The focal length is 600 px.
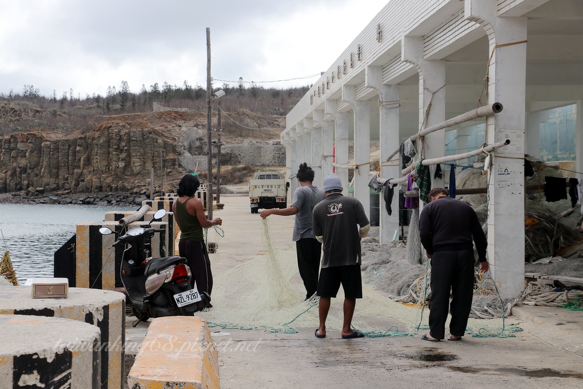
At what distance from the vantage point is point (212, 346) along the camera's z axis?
4879mm

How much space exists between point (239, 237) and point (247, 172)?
202 ft

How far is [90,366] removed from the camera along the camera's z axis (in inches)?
88.2

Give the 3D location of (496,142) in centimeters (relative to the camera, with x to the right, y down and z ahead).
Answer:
(272, -69, 794)

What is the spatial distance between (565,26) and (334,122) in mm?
14240

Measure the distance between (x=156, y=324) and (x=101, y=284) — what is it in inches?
127

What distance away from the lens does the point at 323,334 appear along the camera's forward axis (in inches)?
244

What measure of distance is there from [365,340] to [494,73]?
413 centimetres

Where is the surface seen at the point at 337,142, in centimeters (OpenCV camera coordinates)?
(160, -180, 2053)

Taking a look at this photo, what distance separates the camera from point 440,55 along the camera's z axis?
11266 millimetres

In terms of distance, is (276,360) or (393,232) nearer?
(276,360)

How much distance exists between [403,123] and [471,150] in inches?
138

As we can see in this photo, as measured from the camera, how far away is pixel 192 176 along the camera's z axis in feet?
23.7

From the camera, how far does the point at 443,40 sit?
10.6 m

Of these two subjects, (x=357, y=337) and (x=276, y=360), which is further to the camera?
(x=357, y=337)

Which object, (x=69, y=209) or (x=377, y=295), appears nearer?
(x=377, y=295)

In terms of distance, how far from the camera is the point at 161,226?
7.87 m

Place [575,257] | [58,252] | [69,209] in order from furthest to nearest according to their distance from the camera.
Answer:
1. [69,209]
2. [575,257]
3. [58,252]

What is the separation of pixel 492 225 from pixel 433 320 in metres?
2.49

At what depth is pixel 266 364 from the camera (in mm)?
5117

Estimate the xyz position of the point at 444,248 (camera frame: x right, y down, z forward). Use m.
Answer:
(1.57, 0.55, 6.11)

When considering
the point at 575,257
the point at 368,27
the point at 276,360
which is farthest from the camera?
the point at 368,27

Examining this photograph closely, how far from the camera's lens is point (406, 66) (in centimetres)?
1278
